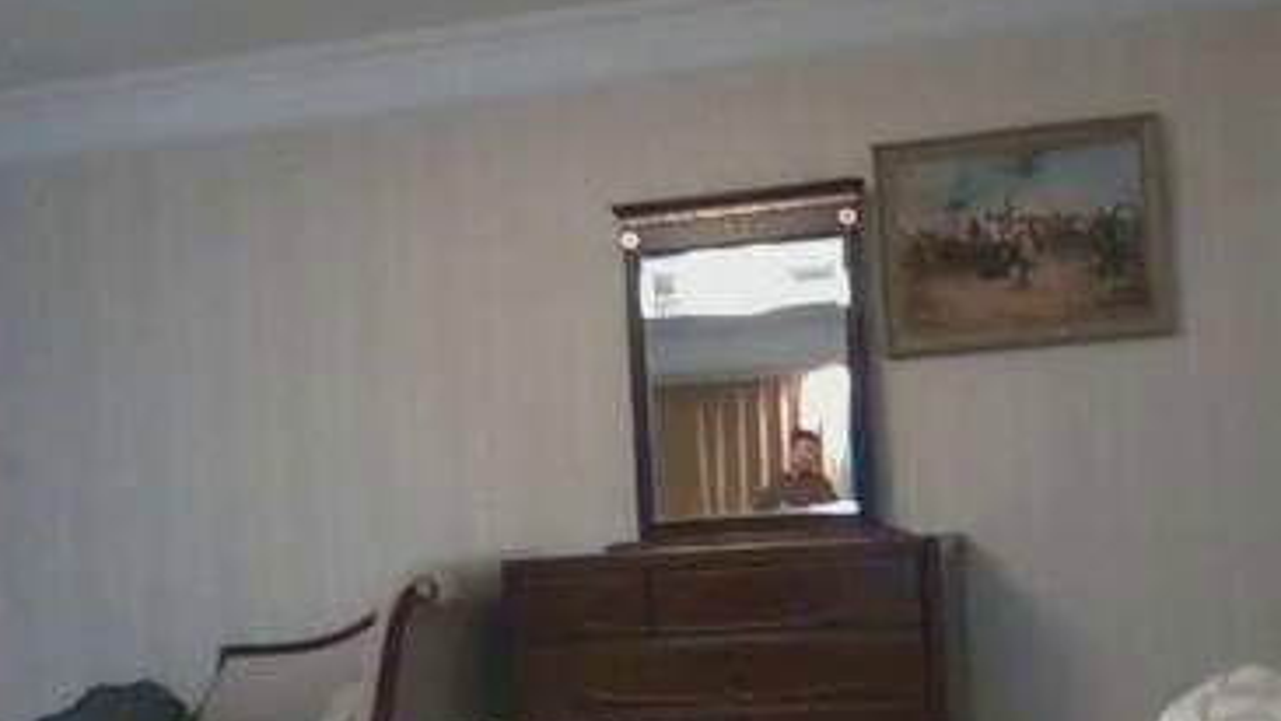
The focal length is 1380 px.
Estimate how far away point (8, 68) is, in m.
4.184
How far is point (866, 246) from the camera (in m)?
3.872
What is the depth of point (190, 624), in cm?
429.7
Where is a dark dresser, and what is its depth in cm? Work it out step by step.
Pixel: (820, 635)
Endpoints: (512, 635), (953, 635)
Apparent size = 953 − 512 = 441 px
Physical size ≈ 114.3 cm
Depth = focal length × physical size / apparent size = 1380 × 114.3 / 441 = 357.7 cm
